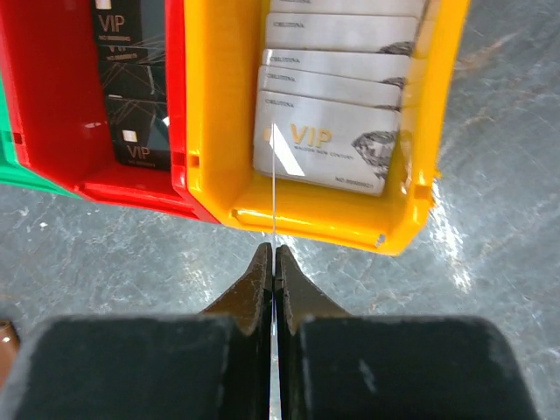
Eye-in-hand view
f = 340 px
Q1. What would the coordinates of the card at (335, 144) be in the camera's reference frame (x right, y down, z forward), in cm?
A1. (3.6, -4.2, 21.7)

